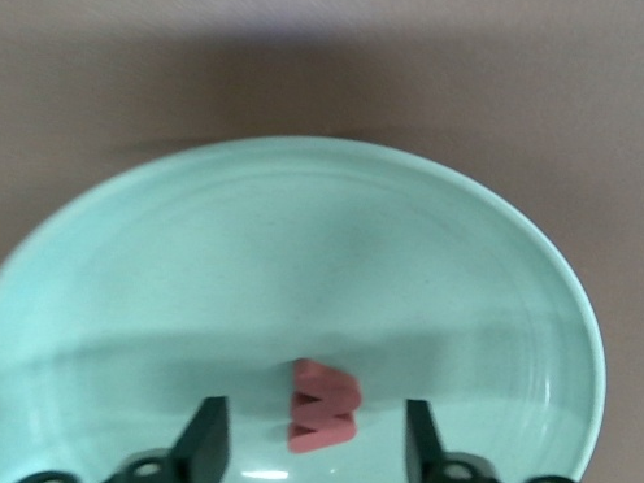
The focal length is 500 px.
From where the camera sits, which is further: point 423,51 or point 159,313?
point 159,313

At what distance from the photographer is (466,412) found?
0.181 meters

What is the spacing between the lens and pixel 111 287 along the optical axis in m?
0.157

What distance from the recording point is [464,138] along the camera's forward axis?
0.493 ft

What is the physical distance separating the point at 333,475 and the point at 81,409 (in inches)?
3.69

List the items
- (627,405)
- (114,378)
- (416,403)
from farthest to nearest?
(627,405) → (114,378) → (416,403)

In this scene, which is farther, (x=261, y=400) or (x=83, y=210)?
(x=261, y=400)

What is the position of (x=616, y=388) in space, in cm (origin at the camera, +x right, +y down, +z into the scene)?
(11.5, 5.8, 18.8)

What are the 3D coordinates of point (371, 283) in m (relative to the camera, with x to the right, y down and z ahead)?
(0.016, 0.014, 0.162)

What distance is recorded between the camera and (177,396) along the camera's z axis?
17.7 centimetres

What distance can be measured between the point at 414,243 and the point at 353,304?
0.029 metres

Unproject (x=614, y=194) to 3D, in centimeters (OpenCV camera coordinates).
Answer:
(9.6, -1.6, 15.8)

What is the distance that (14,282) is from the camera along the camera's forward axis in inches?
5.36

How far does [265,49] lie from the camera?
140 mm

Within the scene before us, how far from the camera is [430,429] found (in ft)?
0.441

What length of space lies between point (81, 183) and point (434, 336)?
12.2 centimetres

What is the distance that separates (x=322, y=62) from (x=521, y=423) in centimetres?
14.1

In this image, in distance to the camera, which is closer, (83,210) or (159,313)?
(83,210)

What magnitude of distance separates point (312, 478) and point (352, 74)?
14.8 centimetres

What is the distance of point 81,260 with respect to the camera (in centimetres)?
14.5

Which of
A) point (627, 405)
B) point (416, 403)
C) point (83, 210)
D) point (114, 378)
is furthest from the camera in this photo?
point (627, 405)

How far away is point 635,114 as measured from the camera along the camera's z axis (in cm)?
14.8

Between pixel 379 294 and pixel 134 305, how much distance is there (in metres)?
0.078
